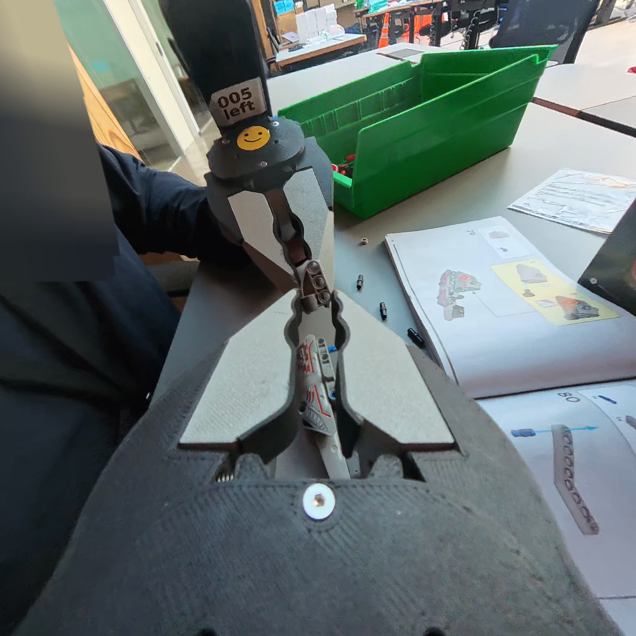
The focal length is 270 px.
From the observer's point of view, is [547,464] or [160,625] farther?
[547,464]

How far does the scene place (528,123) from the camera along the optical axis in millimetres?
430

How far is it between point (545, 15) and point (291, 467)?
1.749 meters

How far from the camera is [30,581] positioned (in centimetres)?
15.5

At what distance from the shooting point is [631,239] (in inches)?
6.69

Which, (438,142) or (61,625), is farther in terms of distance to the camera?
(438,142)

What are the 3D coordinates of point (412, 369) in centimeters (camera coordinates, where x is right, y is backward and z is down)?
(3.0, -8.5, 1.6)

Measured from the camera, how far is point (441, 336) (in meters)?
0.193

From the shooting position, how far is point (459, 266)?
0.823 ft

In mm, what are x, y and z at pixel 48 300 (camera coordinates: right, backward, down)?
(-198, -196, -13)

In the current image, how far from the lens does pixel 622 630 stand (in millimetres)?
106

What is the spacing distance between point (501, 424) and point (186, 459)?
6.31 inches

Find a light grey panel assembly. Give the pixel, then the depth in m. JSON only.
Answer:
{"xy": [314, 378], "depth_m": 0.193}

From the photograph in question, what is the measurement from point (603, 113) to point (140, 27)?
525.1cm

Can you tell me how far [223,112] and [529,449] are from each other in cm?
28.3

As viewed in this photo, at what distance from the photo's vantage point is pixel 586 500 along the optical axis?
0.410ft

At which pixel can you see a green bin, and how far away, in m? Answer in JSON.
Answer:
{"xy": [430, 137], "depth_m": 0.306}

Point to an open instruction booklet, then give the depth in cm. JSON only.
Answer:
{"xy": [516, 309], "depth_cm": 19.9}

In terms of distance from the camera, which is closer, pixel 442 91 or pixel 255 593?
pixel 255 593

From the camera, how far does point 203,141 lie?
4.072 meters
